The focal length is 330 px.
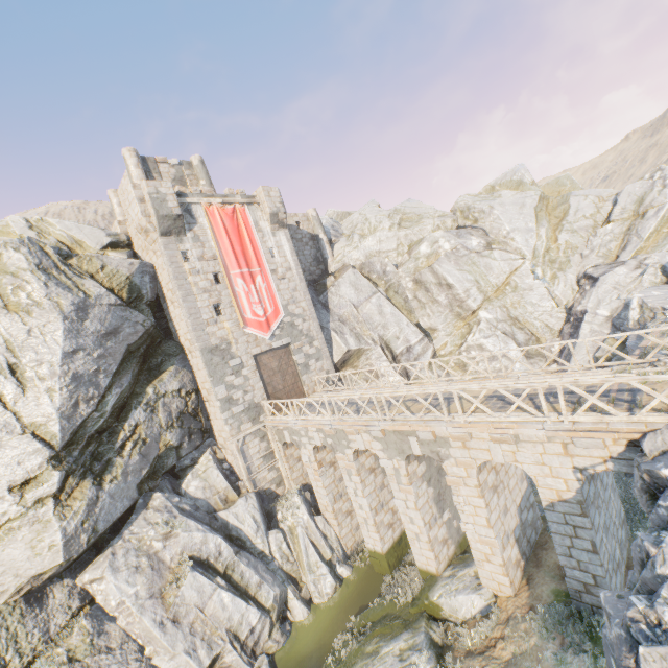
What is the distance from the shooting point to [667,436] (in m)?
7.23

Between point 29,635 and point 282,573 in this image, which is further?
point 282,573

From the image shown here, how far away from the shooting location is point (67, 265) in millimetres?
16594

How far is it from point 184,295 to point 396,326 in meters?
16.3

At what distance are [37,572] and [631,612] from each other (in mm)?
17710

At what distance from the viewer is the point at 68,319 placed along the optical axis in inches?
587

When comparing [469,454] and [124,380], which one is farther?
[124,380]

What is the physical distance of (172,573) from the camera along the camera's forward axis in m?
14.5

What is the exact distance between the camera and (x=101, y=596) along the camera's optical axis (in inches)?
527

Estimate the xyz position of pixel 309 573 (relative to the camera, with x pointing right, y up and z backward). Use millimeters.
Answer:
(-1235, -12058, -16812)

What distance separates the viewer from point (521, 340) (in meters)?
24.8

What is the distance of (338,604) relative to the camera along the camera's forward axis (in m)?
15.9

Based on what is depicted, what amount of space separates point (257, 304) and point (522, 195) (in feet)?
80.6

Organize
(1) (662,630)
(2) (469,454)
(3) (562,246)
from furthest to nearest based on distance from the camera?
(3) (562,246) → (2) (469,454) → (1) (662,630)

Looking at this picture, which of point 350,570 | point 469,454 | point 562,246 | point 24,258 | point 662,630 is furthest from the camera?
point 562,246

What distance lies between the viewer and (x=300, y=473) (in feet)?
68.1

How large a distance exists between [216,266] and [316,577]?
1776cm

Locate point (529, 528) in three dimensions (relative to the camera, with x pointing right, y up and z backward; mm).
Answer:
(7993, -7950, -13641)

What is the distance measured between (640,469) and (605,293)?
1911 cm

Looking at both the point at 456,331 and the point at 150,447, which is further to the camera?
the point at 456,331

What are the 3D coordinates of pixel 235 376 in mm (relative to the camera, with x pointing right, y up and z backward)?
(-5805, -2488, -19656)

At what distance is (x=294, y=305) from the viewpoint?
23.6 meters

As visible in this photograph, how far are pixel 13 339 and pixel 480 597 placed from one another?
2106 centimetres
